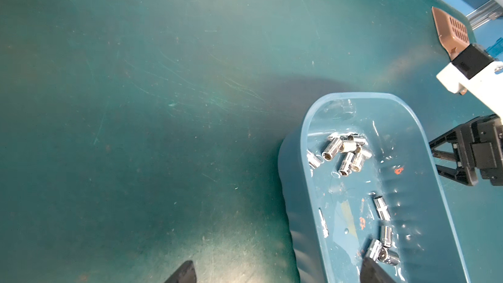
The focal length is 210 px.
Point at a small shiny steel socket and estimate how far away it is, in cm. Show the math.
Position in the image: (333, 148)
Endpoints: (325, 159), (340, 139)
Apparent size = sqrt((340 - 325)^2 + (159 - 139)^2) = 25 px
True size ≈ 2.7 cm
Depth = focal length * true size / apparent size = 210 * 2.7 / 25 = 22.7 cm
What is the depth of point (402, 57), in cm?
34.8
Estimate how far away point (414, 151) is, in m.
0.219
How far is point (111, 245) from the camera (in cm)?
13.1
